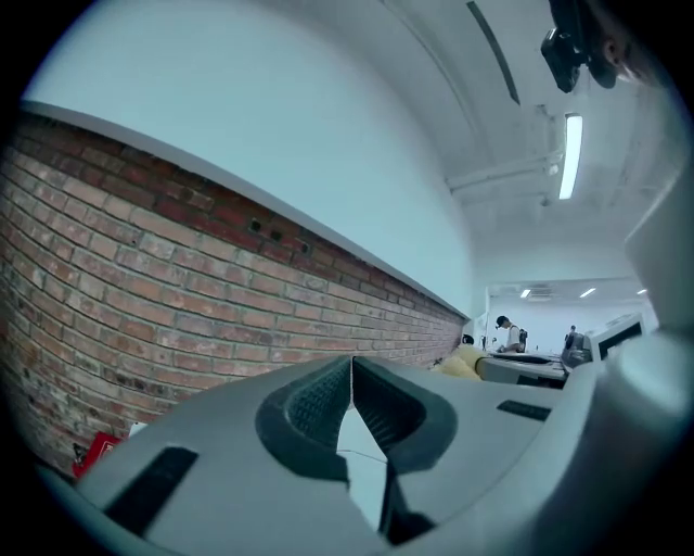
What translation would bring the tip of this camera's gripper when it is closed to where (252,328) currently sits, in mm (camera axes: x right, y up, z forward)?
(-323, -115, 365)

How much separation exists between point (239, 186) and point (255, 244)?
19.0 cm

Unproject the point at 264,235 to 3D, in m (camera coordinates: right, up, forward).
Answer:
(-0.288, 0.142, 0.511)

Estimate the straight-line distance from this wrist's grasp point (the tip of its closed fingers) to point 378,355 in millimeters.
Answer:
903

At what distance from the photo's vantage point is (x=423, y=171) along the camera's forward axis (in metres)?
1.129

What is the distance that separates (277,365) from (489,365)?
0.606 m

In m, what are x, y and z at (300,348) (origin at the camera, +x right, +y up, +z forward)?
(-0.185, -0.273, 0.586)

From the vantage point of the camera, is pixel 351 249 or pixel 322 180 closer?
pixel 322 180

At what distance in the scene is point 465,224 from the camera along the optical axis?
2219 millimetres

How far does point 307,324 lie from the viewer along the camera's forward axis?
2.003 feet

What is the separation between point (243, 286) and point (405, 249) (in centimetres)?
76.1

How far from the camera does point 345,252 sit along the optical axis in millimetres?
749

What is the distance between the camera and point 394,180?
31.81 inches

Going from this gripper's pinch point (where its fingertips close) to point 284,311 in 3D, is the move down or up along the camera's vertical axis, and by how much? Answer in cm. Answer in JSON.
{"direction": "down", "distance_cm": 6.8}

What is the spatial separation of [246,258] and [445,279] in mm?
1452

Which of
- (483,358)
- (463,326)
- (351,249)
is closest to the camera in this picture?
(483,358)

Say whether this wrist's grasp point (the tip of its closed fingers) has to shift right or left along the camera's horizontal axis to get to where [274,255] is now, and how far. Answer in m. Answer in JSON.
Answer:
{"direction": "left", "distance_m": 0.265}

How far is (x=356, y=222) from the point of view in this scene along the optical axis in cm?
60.6

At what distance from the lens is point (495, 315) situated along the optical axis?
3.724 m

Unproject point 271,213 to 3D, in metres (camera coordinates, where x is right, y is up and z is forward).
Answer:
(-0.272, 0.224, 0.524)

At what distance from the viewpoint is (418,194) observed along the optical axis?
3.319ft

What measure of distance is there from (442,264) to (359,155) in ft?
3.577

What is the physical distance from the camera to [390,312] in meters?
0.980

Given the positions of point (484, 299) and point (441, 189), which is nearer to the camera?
point (441, 189)

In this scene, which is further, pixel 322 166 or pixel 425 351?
pixel 425 351

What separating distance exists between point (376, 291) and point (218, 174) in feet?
2.745

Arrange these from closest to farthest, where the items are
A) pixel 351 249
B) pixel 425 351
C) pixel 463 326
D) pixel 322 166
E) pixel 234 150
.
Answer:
pixel 234 150, pixel 322 166, pixel 351 249, pixel 425 351, pixel 463 326
